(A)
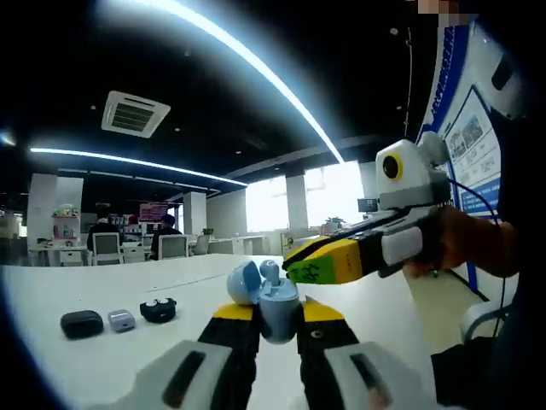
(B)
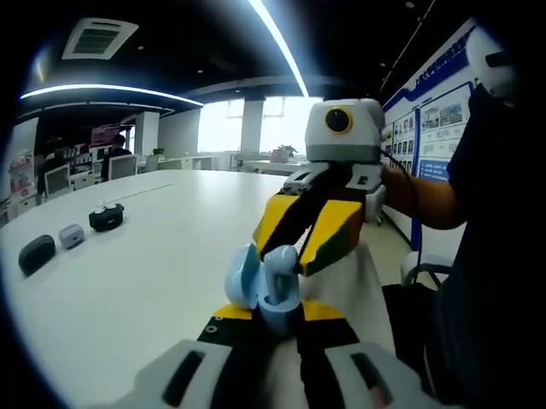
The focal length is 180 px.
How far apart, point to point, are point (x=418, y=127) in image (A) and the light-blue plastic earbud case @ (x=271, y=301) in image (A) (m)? 3.87 m
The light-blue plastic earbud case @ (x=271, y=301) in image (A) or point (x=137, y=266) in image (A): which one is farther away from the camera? Point (x=137, y=266) in image (A) is further.
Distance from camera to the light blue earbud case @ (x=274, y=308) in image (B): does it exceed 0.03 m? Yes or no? yes
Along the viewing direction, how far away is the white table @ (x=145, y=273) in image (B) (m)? 0.13 m from the camera.
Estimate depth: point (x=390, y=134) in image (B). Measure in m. I'd say 2.85 m.
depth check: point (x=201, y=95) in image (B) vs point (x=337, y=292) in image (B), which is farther Farther: point (x=201, y=95) in image (B)
